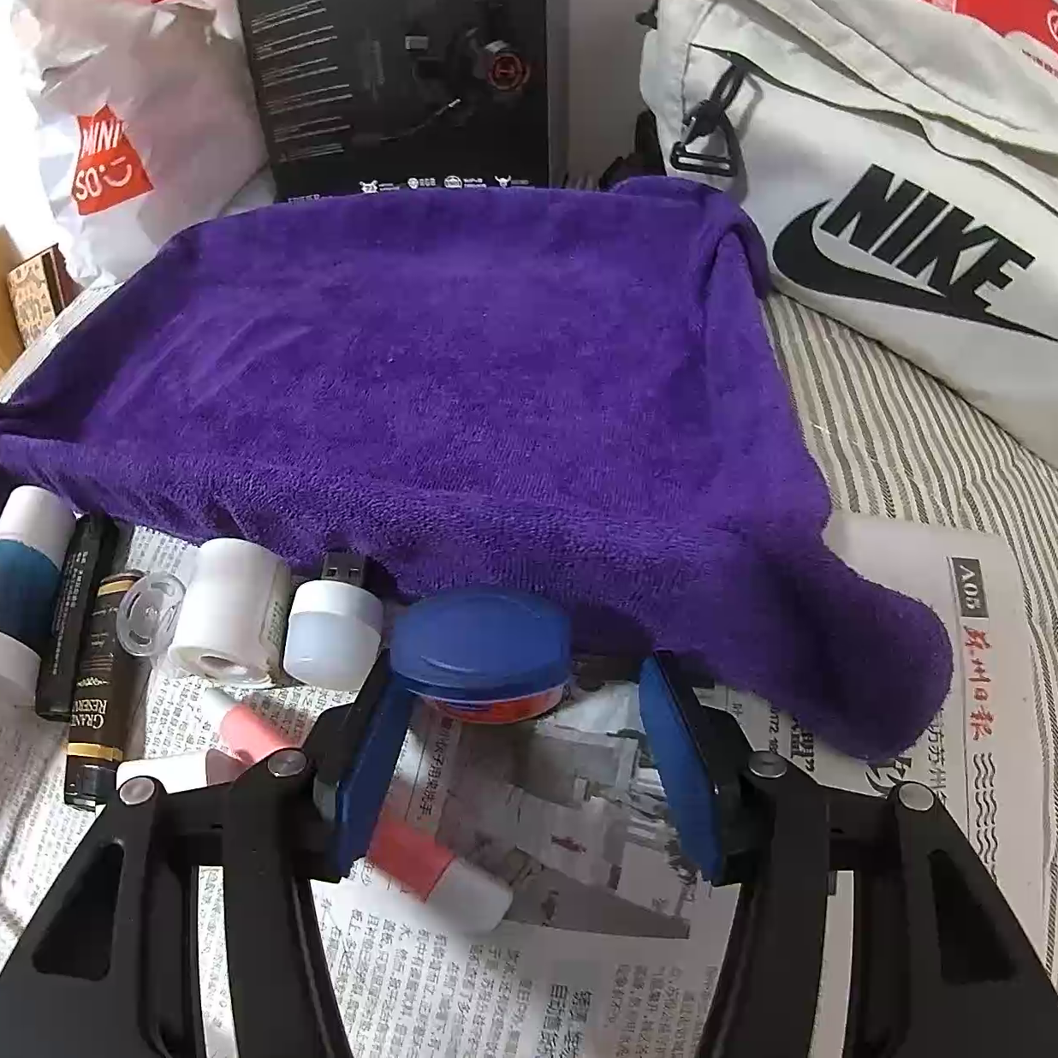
### Dragging the dark tube to the right in the image: toward the centre or away from the centre?
toward the centre

### If the wrist rolled 180 degrees so the camera is upside down, would the blue-lidded round jar show up to the left or right of the dark tube?
left

